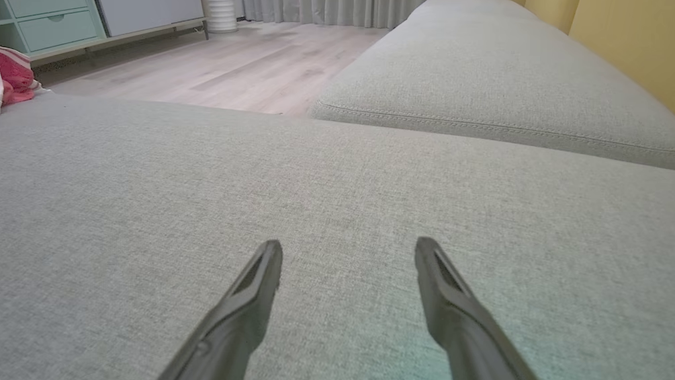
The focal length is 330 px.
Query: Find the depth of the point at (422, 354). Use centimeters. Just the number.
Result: 11.0
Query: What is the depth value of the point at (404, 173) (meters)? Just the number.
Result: 0.217
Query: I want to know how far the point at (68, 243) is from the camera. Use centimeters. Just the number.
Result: 16.1
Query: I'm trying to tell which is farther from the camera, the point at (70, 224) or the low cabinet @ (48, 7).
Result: low cabinet @ (48, 7)
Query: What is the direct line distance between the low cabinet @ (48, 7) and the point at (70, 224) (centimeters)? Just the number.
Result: 225.0
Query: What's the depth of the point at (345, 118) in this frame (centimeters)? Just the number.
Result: 48.9
